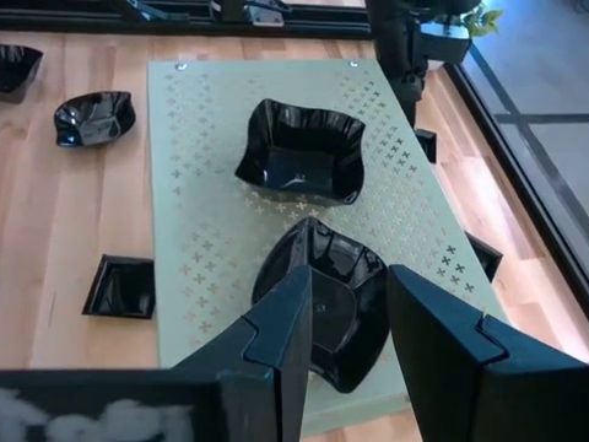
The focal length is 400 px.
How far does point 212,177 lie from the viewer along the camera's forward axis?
1.012 ft

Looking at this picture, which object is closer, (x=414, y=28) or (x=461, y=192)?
(x=414, y=28)

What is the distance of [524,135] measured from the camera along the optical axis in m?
1.94

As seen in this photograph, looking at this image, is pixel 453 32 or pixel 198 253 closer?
pixel 198 253

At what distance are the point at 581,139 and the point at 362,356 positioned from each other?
233.6cm

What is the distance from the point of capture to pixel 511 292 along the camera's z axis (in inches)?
17.92

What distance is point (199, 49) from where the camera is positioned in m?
0.63

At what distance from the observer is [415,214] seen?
31.4 cm

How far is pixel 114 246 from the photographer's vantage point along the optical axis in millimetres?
432

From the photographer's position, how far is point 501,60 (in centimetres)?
229.6

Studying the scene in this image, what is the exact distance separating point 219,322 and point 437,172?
408 mm

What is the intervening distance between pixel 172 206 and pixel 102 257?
0.552 ft

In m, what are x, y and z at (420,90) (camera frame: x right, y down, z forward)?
(0.140, -0.145, 0.436)

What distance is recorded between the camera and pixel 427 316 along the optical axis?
7.7 cm

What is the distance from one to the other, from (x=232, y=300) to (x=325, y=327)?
6.3 centimetres

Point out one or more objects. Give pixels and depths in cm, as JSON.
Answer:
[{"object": "wavy-edged plate", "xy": [325, 301], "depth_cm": 24.3}, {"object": "bigger scalloped plate", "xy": [301, 150], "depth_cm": 32.7}]

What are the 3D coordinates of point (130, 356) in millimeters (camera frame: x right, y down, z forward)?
(-149, 124, 374)

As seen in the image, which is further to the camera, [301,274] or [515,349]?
[301,274]
